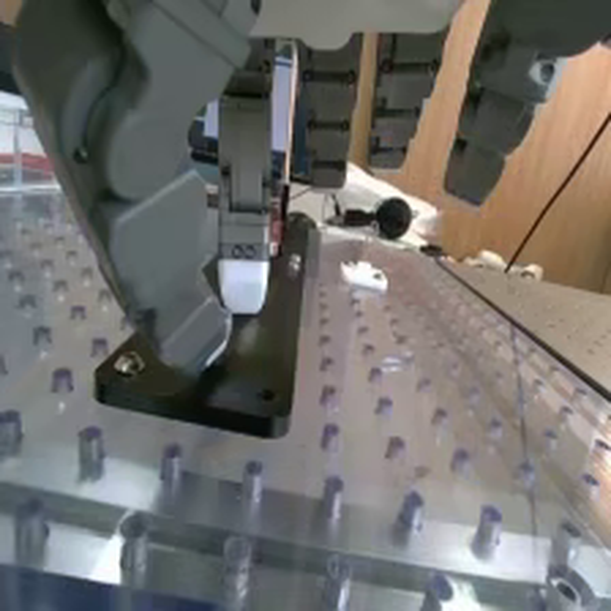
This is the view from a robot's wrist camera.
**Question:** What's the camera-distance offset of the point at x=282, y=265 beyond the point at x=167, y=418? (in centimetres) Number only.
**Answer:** 17.4

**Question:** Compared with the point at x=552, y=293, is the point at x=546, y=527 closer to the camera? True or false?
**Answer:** true

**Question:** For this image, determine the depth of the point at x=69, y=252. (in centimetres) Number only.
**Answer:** 25.4

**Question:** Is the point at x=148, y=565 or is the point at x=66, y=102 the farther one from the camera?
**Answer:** point at x=148, y=565

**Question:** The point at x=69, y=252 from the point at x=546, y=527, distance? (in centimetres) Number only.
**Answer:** 28.7

